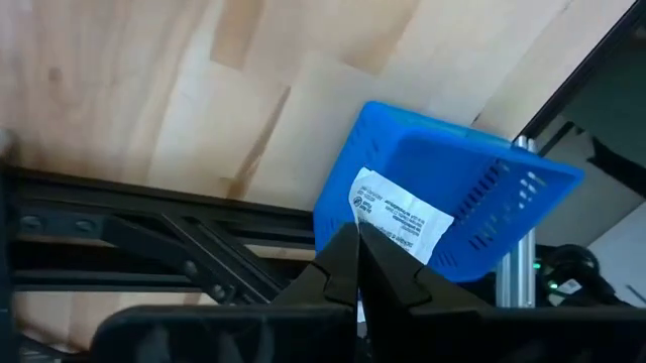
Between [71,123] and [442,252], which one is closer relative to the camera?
[71,123]

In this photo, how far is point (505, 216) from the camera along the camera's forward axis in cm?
24.6

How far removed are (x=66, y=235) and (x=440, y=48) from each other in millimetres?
235

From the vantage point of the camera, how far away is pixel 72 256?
0.19 metres

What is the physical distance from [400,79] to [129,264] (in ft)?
0.68

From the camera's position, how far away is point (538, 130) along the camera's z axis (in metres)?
0.25

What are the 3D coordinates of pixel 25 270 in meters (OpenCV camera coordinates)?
(-0.170, 0.049, 0.184)

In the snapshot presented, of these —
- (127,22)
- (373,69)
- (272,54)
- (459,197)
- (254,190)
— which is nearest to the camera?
(127,22)

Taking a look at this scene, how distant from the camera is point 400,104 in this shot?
0.21m

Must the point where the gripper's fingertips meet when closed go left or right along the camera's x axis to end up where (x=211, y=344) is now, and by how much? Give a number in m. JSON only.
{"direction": "left", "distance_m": 0.022}

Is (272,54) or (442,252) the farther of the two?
(442,252)

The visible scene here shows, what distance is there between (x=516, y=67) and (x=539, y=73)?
0.080 feet

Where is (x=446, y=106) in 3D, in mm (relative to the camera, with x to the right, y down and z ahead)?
(83, -54, 224)

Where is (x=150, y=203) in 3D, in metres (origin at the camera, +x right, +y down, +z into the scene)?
(-0.100, 0.011, 0.185)

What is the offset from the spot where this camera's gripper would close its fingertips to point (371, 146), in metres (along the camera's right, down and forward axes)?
(0.015, -0.040, 0.071)

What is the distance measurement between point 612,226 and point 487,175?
2.34 m

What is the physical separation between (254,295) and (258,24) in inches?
5.33

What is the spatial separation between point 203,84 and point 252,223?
0.09 metres

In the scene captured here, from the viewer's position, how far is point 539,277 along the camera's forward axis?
0.41 m

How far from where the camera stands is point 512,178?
9.62 inches

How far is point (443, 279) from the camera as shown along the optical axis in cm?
6.6

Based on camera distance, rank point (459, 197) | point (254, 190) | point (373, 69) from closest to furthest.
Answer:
point (373, 69), point (254, 190), point (459, 197)

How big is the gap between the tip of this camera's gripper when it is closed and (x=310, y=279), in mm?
45

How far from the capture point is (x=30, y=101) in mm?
146

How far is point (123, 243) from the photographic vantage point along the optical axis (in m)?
0.18

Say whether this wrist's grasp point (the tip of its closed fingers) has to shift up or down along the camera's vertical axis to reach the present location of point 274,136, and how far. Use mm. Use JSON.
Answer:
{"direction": "up", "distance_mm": 48}
